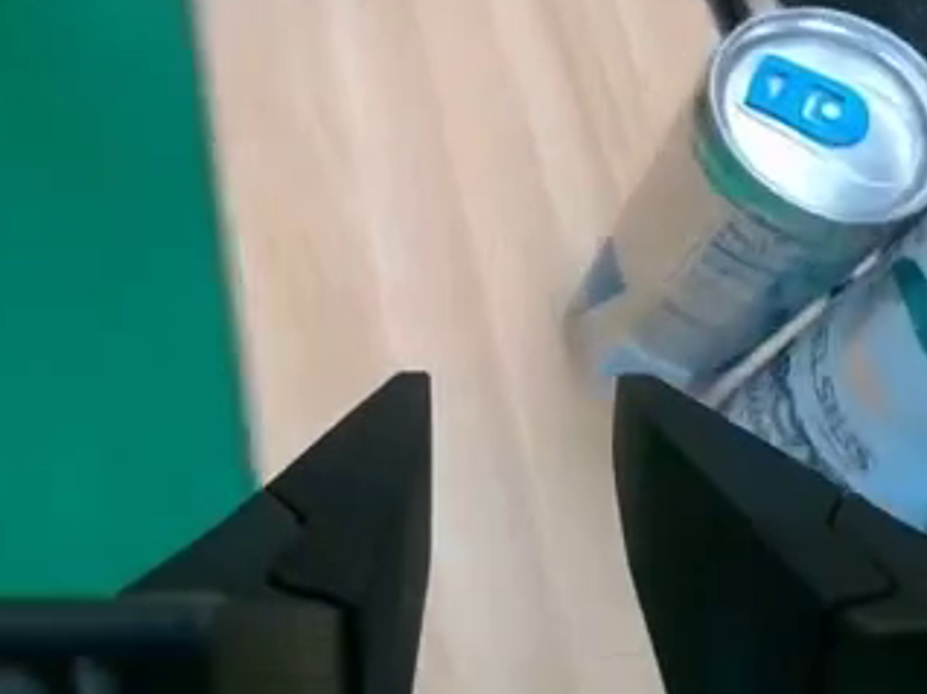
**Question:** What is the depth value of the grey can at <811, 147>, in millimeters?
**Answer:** ~185 mm.

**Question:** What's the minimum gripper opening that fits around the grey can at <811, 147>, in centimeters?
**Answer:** ~4.8 cm.

